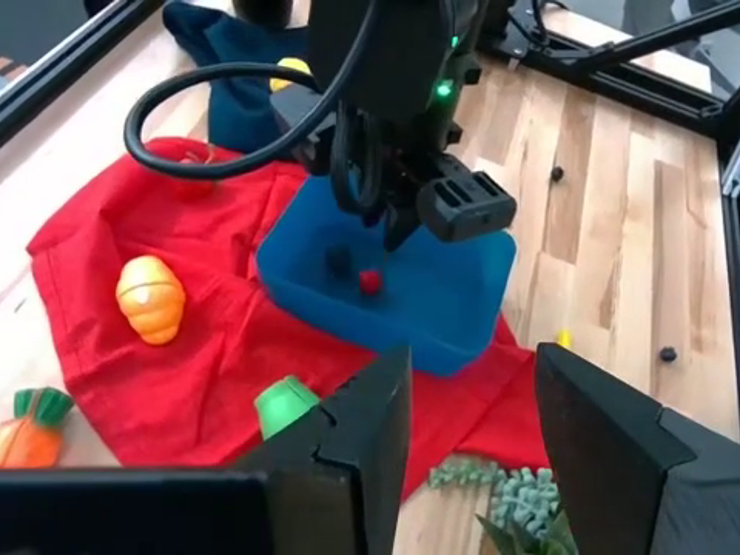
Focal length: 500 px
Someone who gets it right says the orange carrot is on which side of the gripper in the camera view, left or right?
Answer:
Left
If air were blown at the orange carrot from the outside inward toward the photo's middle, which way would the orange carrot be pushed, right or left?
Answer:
Right
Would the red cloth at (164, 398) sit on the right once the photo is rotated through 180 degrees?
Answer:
Yes
